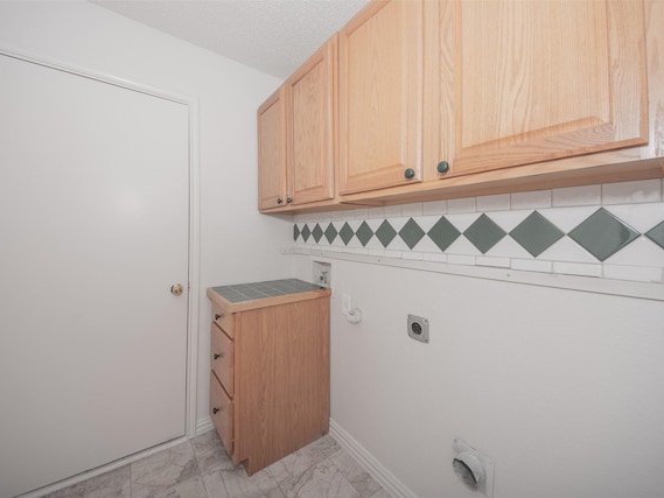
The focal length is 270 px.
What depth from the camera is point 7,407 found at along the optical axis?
1.14 metres

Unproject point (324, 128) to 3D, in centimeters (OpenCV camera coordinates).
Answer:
(-4, -56, 124)

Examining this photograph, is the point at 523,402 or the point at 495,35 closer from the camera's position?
the point at 495,35

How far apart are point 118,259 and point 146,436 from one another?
103 cm

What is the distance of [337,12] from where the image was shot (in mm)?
1374

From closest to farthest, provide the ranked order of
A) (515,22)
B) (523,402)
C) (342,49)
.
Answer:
1. (515,22)
2. (523,402)
3. (342,49)

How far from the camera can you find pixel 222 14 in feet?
4.51

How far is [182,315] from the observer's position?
1581 millimetres

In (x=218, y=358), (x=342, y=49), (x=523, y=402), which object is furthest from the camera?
(x=218, y=358)

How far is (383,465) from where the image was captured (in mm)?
1354

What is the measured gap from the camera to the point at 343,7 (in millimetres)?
1344

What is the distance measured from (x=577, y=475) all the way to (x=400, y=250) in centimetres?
90

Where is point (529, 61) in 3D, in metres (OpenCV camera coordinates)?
(0.47, -0.45, 0.66)

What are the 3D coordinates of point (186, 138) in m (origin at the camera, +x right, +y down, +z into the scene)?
(-0.89, -0.67, 1.57)

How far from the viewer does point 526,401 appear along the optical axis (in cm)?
89

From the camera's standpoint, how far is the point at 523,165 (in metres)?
0.68

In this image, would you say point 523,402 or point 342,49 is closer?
point 523,402

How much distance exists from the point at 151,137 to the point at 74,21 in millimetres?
587

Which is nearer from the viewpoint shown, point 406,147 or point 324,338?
point 406,147

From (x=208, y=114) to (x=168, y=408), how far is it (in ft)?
5.98

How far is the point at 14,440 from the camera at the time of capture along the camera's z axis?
3.79ft

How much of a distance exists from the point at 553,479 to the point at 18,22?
2734 mm

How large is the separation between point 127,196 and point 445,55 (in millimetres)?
1599
